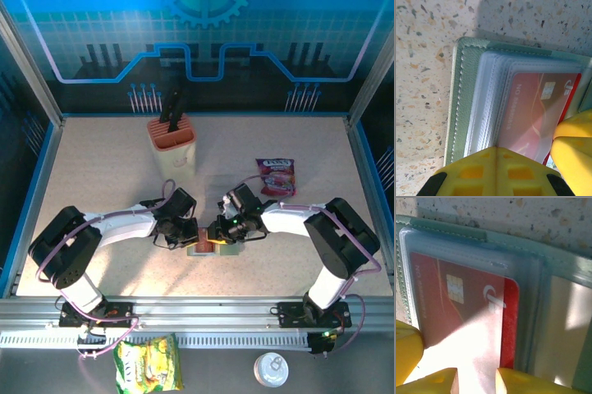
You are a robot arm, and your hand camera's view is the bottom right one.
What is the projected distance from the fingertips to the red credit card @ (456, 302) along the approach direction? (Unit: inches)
0.6 in

